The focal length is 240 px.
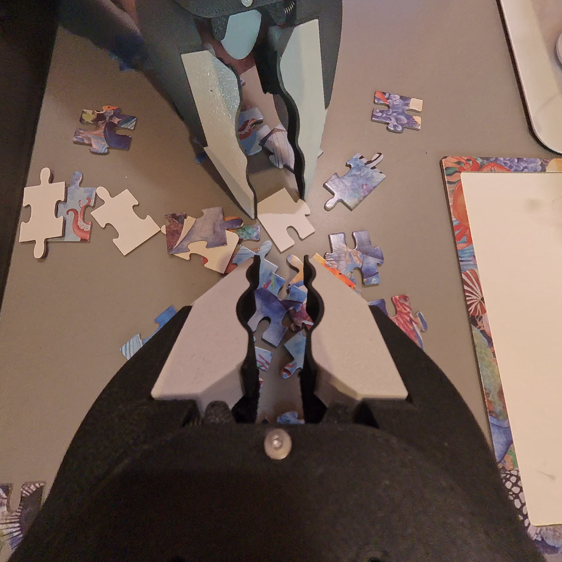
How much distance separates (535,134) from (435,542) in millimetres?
340

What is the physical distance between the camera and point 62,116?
0.21 metres

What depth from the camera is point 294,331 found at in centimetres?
18.0

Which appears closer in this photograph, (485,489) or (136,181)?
(485,489)

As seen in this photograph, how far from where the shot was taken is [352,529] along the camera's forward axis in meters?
0.04

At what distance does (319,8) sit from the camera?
0.12 metres

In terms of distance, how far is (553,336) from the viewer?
188 millimetres

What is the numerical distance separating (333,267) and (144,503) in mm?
169

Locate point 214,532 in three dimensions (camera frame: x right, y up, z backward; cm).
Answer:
(-1.1, -4.1, -3.9)

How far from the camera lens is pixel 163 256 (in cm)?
18.7

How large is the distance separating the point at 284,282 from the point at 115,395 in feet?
0.45

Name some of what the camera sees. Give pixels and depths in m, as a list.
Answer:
- white rounded board [532,76]: 0.237 m

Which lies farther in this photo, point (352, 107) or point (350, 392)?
point (352, 107)

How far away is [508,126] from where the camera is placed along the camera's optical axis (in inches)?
8.99

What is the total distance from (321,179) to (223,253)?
10.9 centimetres

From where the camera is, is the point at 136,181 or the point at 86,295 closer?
the point at 86,295

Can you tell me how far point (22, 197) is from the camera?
190 mm

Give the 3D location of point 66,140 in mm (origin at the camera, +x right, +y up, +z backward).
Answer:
(-185, 121, -203)
